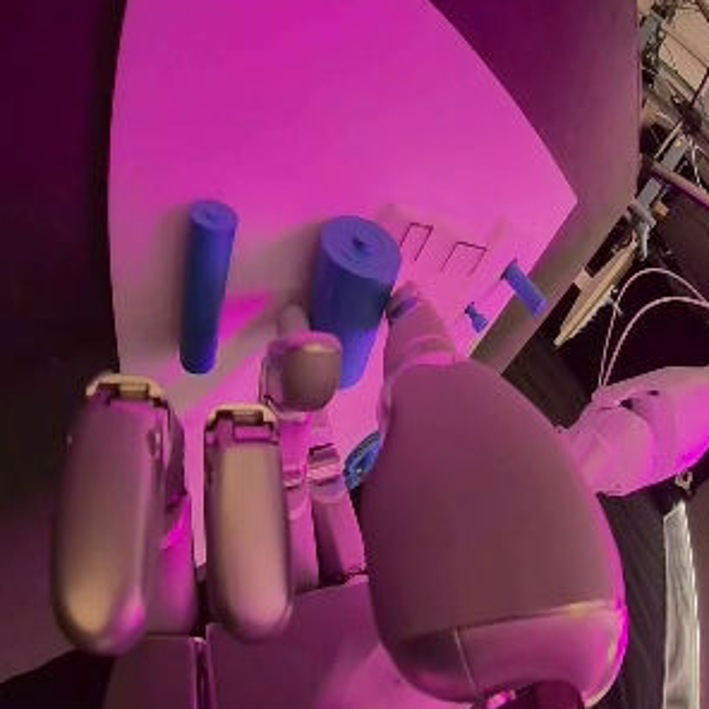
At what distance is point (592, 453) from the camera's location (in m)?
0.297

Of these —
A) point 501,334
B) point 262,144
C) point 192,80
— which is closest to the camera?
point 192,80

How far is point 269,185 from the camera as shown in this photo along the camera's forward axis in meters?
0.104

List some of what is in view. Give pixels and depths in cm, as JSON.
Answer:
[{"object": "blue pin", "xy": [207, 283], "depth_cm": 9.4}]

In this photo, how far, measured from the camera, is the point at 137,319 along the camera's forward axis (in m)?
0.100

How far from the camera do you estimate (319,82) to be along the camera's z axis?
0.296 feet

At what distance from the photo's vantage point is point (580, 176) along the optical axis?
26.4 centimetres

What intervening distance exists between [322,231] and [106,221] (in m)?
0.081

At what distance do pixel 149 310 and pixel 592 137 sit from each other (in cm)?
35.2

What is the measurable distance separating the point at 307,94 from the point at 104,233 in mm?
71

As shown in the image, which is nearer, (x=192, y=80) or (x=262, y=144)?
(x=192, y=80)

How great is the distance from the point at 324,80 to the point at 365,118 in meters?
0.022

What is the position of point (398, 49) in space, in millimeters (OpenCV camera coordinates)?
(14, -87, 96)

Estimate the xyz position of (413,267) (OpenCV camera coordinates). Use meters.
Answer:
(0.030, -0.036, 0.161)

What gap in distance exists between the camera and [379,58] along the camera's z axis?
0.312 feet

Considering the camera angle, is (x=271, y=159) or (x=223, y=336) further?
(x=223, y=336)

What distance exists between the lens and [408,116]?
11.8 cm

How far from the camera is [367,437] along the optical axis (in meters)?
0.352
